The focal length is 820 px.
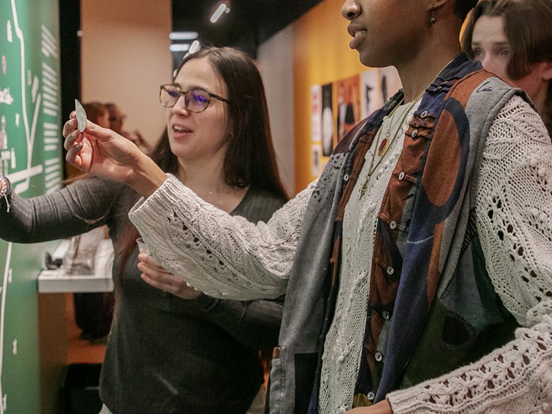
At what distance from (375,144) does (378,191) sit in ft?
0.49

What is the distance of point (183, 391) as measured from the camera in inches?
71.7

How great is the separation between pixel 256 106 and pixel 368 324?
2.59 ft

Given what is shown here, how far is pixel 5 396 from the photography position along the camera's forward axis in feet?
7.32

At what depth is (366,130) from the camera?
4.31 feet

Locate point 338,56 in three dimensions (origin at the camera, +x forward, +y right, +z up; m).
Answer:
(2.13, 0.16, 0.39)

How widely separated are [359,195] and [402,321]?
0.87 ft

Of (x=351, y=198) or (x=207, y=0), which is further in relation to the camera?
(x=207, y=0)

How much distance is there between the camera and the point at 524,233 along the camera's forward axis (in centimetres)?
95

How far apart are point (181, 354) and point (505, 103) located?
1051mm

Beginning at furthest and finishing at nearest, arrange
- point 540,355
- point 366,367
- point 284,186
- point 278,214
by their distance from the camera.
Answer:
point 284,186
point 278,214
point 366,367
point 540,355

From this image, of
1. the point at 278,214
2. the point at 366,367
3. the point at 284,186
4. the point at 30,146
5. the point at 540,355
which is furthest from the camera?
the point at 30,146

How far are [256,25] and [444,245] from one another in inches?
35.0

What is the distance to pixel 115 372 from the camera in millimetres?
1907

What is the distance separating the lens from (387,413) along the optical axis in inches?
36.2

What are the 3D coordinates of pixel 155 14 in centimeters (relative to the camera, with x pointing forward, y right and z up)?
(166, -24, 39)

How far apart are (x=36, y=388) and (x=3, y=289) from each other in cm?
81

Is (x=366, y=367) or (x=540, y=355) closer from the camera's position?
(x=540, y=355)

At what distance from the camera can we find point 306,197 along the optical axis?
4.92 ft

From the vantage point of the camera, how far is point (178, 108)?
1646mm

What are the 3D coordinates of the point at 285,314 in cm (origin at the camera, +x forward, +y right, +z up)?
(131, 2, -17)

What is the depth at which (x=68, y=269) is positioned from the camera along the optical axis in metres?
2.99

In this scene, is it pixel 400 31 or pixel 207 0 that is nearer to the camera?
pixel 400 31
